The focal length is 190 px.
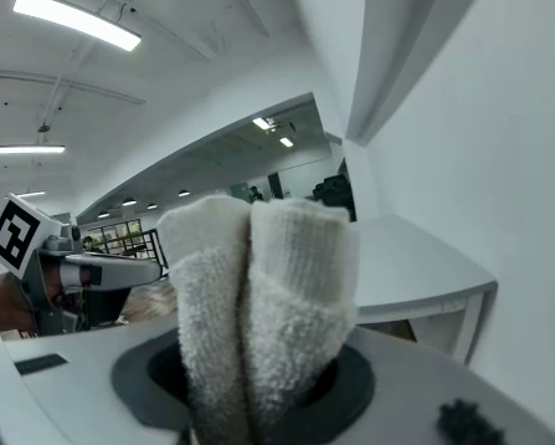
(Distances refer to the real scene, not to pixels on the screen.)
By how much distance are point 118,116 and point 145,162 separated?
1542mm

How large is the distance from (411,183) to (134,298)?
3612 mm

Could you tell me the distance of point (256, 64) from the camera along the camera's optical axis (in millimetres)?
1979

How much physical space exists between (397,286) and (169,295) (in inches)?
115.45

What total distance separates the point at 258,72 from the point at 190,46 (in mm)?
1075

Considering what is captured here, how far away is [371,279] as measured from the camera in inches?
21.49

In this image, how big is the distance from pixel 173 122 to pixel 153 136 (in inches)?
21.01

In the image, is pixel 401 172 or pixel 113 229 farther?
pixel 113 229

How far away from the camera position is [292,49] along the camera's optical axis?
182.2 cm

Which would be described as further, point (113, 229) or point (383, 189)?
point (113, 229)

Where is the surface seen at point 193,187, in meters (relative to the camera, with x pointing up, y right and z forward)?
(1.182, -2.789, 5.739)

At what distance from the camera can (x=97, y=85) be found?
1.681 metres

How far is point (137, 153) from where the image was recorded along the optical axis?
283.9 cm

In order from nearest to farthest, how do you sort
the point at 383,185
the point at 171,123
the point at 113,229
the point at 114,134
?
1. the point at 383,185
2. the point at 171,123
3. the point at 114,134
4. the point at 113,229

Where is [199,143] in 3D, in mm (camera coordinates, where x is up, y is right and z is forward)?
(1212, -1171, 2551)

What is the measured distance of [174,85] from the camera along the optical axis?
2.345m

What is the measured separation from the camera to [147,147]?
2738 millimetres

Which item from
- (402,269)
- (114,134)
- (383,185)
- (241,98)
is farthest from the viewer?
(114,134)

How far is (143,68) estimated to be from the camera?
1909 mm

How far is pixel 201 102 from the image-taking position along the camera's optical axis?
2.287 m

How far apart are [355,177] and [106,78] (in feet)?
12.369

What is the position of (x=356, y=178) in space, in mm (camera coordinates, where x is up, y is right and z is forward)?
(441, 817, 1848)
